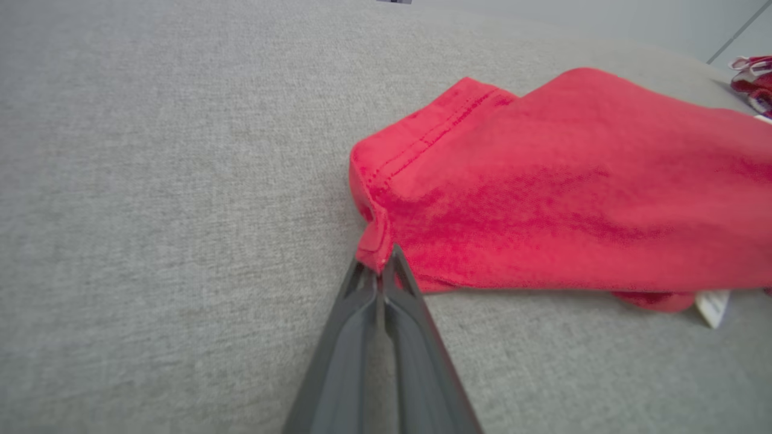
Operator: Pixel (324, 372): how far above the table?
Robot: 27 mm
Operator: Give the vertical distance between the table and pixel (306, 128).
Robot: 0 mm
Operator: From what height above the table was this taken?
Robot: 94 mm
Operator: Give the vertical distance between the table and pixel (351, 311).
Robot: 20 mm
